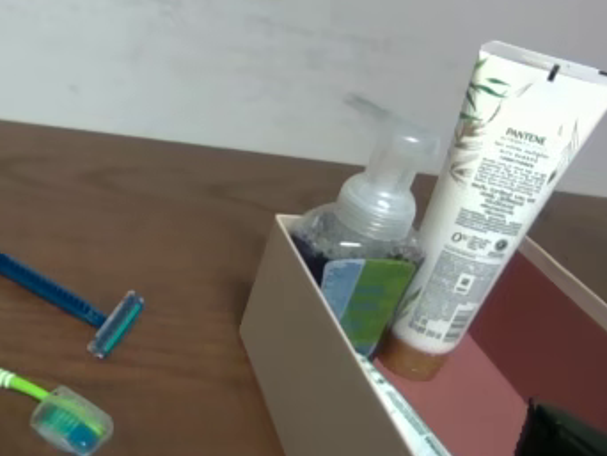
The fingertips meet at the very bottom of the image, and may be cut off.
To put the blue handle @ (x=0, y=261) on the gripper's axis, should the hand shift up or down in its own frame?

Down.

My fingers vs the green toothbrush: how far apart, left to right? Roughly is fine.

Left: 3 in.

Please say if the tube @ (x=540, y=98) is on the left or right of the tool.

Right.

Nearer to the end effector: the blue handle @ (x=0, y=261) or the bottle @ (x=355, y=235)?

The bottle.

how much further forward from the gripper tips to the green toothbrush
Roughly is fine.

About 6 in.

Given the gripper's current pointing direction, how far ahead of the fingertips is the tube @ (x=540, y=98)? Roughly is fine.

About 9 in.

